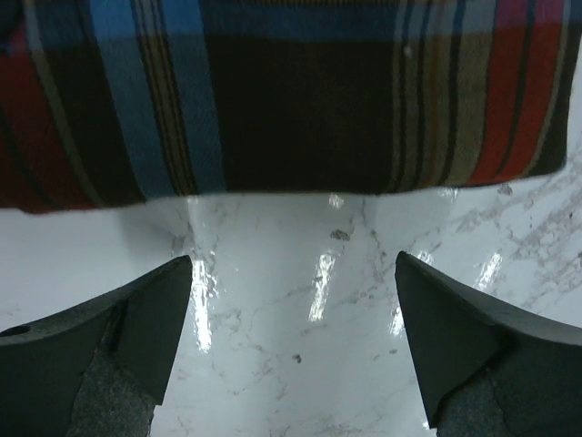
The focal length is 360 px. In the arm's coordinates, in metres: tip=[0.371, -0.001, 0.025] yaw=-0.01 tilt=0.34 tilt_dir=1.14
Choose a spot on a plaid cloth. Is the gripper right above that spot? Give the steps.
Plaid cloth: at (136, 100)
Going straight down, the gripper lands at: (287, 241)
Gap right in the image: about -0.037 m
Gap up in the image: about 0.078 m
Image right, in the arm's axes = (cos(yaw), sin(yaw)) = (cos(-0.01), sin(-0.01)) = (1.000, -0.010)
Image up, in the arm's axes = (-sin(yaw), cos(yaw)) = (0.010, 1.000)
Move = gap right * image right + gap up * image up = -0.037 * (1.000, -0.010) + 0.078 * (0.010, 1.000) = (-0.036, 0.078) m
New position = tip + move = (0.371, -0.001) + (-0.036, 0.078) = (0.335, 0.077) m
Length of the move = sqrt((-0.036)^2 + 0.078^2) = 0.086 m
Lined up (within 0.02 m)? 0.086 >= 0.02, so no
